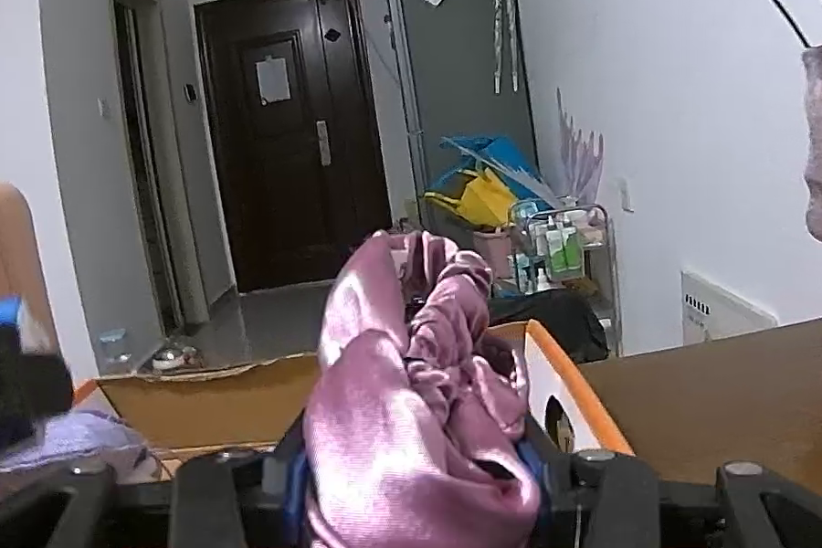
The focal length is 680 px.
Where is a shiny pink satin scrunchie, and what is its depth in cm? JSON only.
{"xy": [424, 426], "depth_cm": 10.7}
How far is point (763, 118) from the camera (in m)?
0.989
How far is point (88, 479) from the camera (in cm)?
8.4
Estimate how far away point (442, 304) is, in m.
0.146
